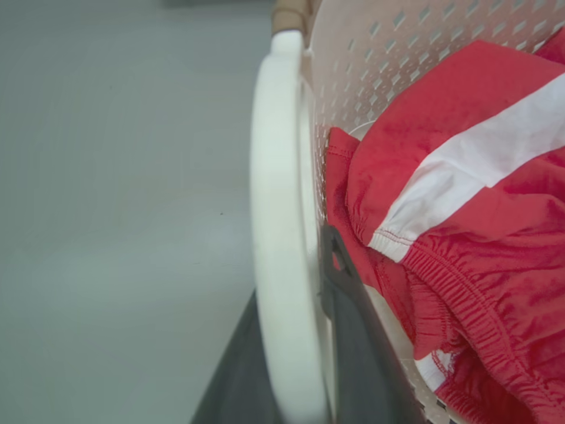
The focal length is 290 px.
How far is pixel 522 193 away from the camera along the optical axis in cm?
14.2

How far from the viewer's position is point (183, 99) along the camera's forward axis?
0.23 metres

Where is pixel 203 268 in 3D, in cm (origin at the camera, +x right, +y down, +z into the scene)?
(-5.7, 4.2, 21.3)

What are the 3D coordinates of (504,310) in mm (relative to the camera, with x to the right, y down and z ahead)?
(108, 48, 126)

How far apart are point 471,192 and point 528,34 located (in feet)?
0.32

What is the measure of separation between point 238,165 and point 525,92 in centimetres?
17.8

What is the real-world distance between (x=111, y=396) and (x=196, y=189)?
161 mm

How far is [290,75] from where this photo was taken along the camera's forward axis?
70 millimetres

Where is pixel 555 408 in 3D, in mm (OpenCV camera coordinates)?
(128, 93, 113)

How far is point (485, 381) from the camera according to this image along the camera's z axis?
13.5cm

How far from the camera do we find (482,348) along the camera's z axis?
130 millimetres

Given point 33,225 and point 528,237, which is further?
point 33,225

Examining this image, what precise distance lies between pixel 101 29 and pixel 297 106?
9.58 inches

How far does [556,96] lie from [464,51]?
0.161 feet

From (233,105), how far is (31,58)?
0.523 ft

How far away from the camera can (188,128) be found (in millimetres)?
223

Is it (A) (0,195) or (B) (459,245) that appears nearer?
(B) (459,245)

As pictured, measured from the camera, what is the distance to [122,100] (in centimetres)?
22.5

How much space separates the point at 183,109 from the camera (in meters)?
0.22

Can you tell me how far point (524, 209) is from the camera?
0.13 meters

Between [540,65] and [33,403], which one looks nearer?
[540,65]
